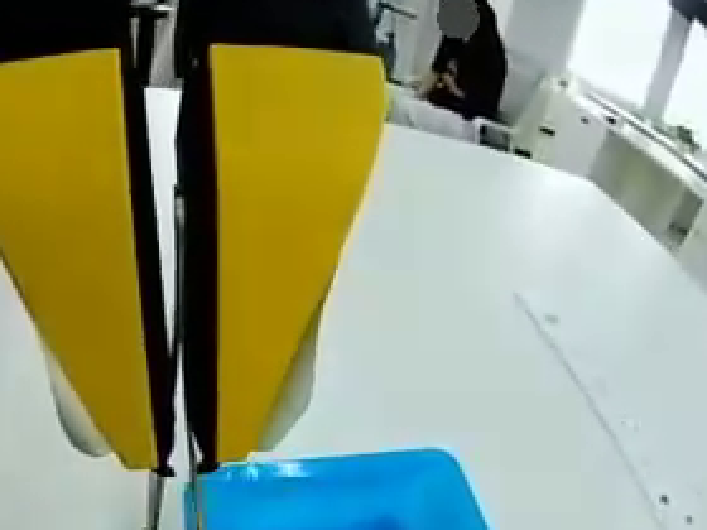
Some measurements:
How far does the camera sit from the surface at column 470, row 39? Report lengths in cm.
About 210.1 cm.

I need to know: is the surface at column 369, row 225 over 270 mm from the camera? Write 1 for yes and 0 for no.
1

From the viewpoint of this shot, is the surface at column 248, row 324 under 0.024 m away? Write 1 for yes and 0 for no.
0

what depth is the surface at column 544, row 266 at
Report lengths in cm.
About 59.0 cm.

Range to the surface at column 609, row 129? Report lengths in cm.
About 276.6 cm.

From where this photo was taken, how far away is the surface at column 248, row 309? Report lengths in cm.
About 5.5 cm.

